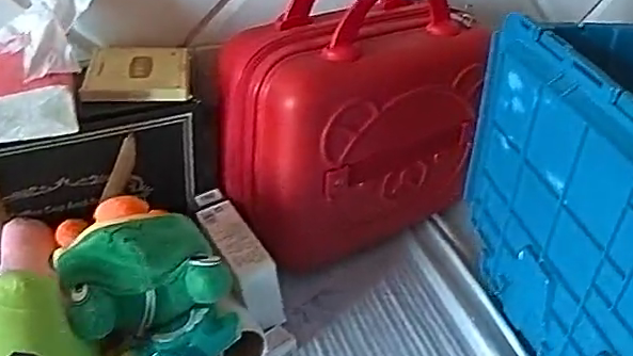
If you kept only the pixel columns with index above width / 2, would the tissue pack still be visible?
No

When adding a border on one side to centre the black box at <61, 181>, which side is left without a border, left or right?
Right

